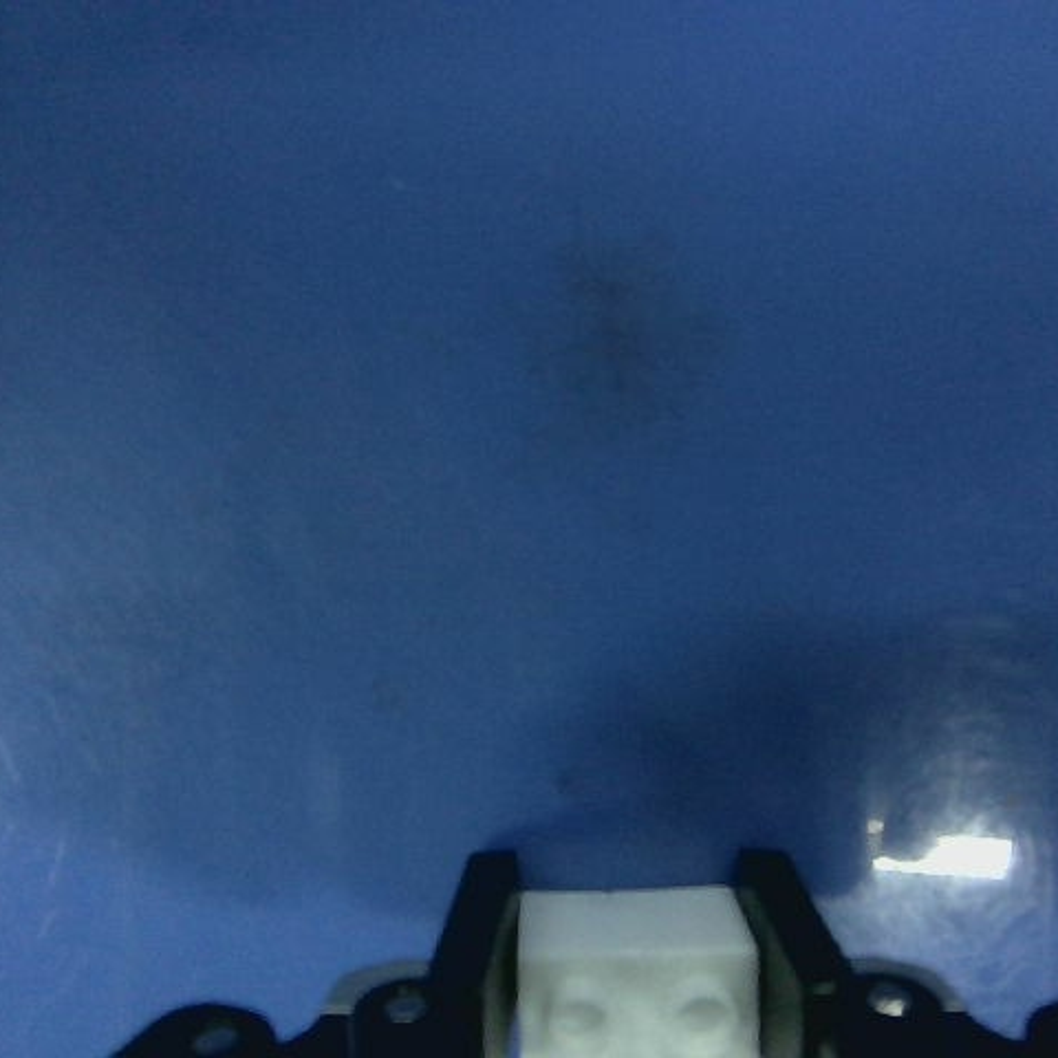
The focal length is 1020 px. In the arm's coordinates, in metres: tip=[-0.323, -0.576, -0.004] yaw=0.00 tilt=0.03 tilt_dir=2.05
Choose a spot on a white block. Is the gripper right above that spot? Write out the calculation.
White block: at (633, 977)
Where the gripper would land: (633, 898)
Error right in the picture ≈ -0.001 m
Error up in the picture ≈ -0.001 m
Picture right, in the arm's axes = (cos(yaw), sin(yaw)) = (cos(0.00), sin(0.00)) = (1.000, 0.000)
Picture up, in the arm's axes = (-sin(yaw), cos(yaw)) = (0.000, 1.000)
Move = error right × picture right + error up × picture up = -0.001 × (1.000, 0.000) + (-0.001) × (0.000, 1.000) = (-0.001, -0.001) m
New position = tip + move = (-0.323, -0.576) + (-0.001, -0.001) = (-0.324, -0.577) m
Distance to move = √((-0.001)² + (-0.001)²) = 0.001 m
Lined up (within 0.02 m)? 0.001 < 0.02, so yes
